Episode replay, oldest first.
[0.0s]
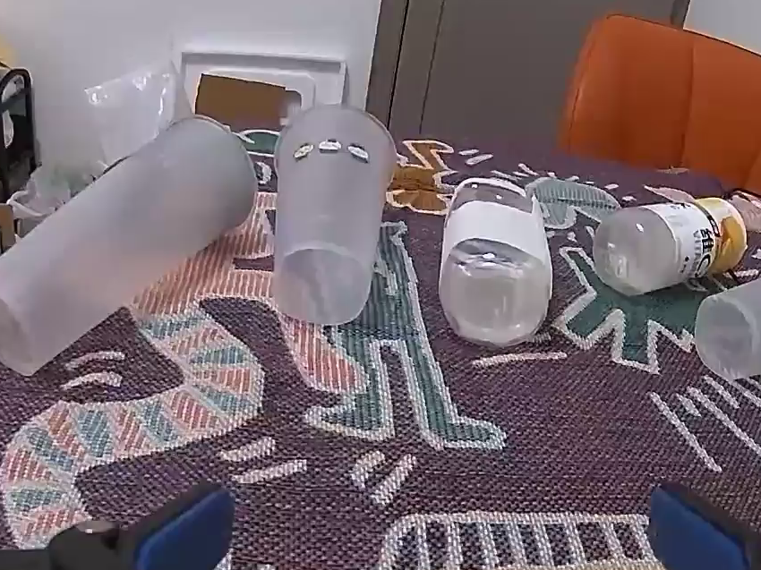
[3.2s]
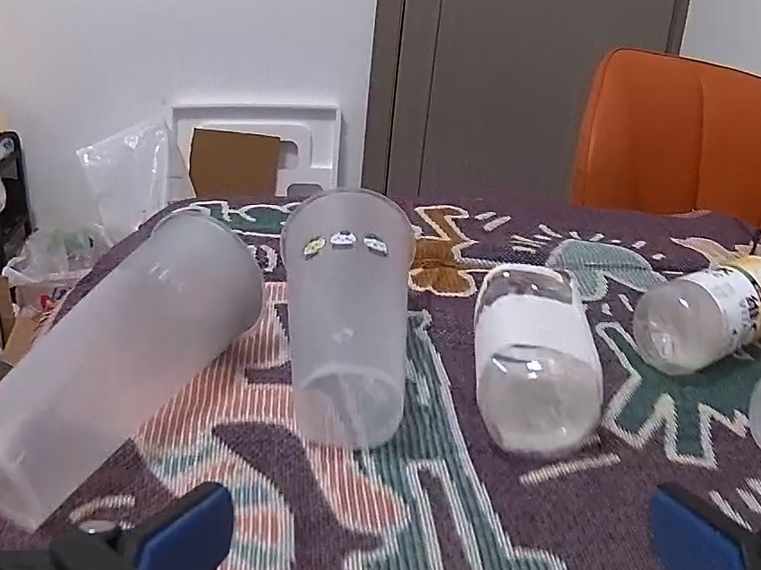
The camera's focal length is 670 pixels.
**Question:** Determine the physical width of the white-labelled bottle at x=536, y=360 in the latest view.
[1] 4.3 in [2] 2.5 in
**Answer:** [2]

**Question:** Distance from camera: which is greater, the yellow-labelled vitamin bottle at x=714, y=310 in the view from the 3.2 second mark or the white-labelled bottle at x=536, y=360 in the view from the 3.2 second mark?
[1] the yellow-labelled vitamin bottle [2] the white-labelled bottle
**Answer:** [1]

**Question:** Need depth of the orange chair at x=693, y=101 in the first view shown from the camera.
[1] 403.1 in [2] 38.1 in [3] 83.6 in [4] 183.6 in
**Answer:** [2]

